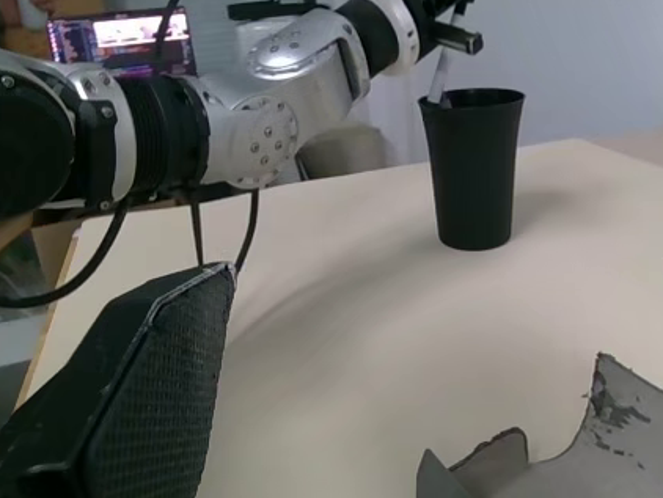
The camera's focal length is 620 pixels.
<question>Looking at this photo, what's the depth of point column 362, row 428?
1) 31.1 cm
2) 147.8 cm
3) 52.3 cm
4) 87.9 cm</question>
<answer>1</answer>
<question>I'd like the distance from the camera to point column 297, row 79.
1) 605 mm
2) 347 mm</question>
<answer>2</answer>
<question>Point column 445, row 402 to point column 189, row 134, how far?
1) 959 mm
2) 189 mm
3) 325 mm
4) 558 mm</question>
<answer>2</answer>
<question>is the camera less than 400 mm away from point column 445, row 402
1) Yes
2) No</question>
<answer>1</answer>
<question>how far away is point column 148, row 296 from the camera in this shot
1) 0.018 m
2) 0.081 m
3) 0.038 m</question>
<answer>2</answer>
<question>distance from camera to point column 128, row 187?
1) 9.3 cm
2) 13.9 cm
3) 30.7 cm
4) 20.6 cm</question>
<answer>3</answer>
